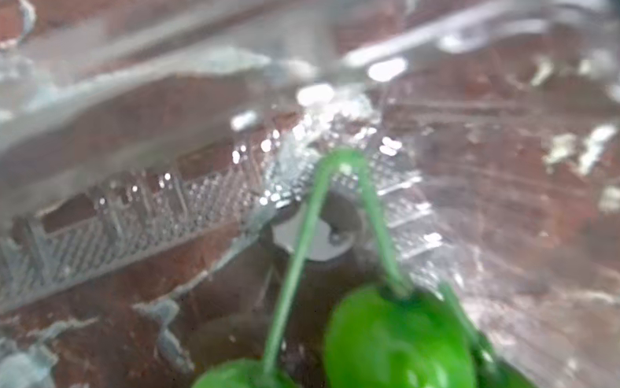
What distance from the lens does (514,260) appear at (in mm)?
116

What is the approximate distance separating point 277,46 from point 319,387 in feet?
0.203

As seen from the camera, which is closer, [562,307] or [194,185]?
[194,185]

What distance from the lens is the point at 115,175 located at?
90 mm

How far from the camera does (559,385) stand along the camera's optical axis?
0.124m

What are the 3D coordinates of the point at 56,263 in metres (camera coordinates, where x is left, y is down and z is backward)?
(0.046, 0.012, -0.090)

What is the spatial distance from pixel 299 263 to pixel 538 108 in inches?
2.13

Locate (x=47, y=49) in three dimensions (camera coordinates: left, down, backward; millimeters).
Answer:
(45, -23, -83)

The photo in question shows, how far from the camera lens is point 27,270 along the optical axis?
0.089 meters

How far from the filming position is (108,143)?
0.291 feet

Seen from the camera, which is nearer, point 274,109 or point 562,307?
point 274,109

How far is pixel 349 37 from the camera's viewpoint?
98 millimetres

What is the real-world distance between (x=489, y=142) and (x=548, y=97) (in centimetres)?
1.4

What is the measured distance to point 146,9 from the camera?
0.087 metres

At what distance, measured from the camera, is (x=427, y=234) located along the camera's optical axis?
11.0 cm

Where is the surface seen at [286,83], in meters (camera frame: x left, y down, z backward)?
(0.005, -0.019, -0.096)

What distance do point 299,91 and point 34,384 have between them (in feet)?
0.231

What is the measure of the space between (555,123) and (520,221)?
0.019 metres

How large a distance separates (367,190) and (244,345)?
0.036 meters

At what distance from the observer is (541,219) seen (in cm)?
11.6
